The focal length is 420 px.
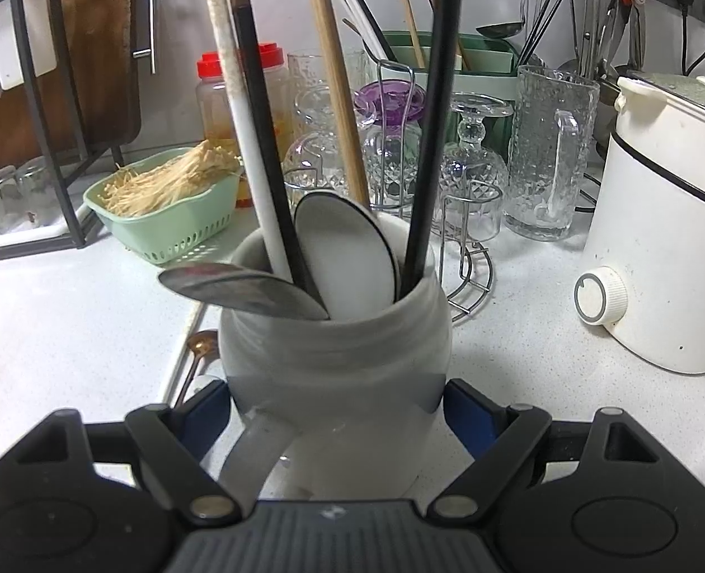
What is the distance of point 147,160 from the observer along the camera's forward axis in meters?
0.338

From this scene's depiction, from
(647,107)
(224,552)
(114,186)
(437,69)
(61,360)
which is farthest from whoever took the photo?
(114,186)

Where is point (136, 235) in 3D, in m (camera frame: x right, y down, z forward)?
(-0.159, -0.039, 0.274)

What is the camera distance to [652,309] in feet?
0.661

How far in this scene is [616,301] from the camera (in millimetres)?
212

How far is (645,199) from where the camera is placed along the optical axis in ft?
0.603

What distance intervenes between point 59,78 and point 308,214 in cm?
39.5

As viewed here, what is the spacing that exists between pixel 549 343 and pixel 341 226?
18.8 centimetres

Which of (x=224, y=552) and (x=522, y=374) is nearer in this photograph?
(x=224, y=552)

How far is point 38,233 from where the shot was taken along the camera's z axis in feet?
1.045

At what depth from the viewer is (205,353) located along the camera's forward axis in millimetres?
232

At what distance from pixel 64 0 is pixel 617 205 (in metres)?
0.552

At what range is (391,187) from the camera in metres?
0.293

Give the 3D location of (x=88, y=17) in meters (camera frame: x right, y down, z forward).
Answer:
(-0.286, -0.299, 0.310)

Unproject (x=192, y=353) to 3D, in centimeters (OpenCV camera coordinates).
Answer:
(-9.6, 4.0, 23.2)

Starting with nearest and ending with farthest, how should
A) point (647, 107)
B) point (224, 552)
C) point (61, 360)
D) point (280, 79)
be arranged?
point (224, 552)
point (647, 107)
point (61, 360)
point (280, 79)

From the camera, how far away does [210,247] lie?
0.323 m

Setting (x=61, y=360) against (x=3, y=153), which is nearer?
(x=61, y=360)

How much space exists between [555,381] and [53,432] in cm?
23.3

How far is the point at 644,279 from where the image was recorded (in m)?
0.200

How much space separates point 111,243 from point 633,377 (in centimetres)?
42.1

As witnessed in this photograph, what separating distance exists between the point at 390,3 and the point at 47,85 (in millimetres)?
371
